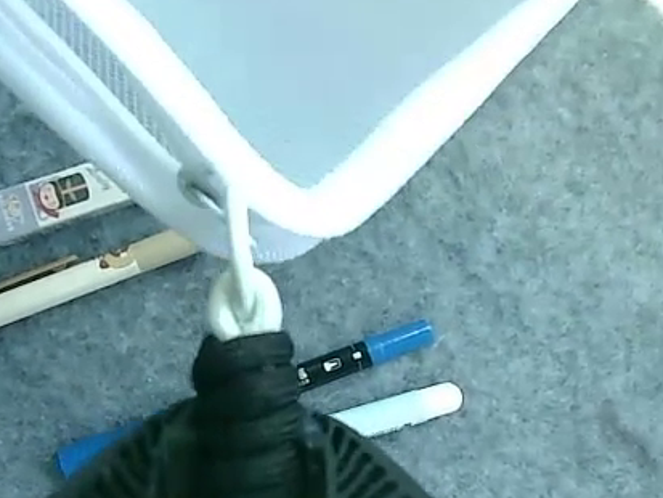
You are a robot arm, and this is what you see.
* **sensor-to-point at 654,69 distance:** 29.9 centimeters
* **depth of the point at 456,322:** 27.6 centimeters
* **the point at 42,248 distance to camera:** 25.3 centimeters
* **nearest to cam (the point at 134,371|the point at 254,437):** the point at 254,437
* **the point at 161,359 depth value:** 25.6 centimeters
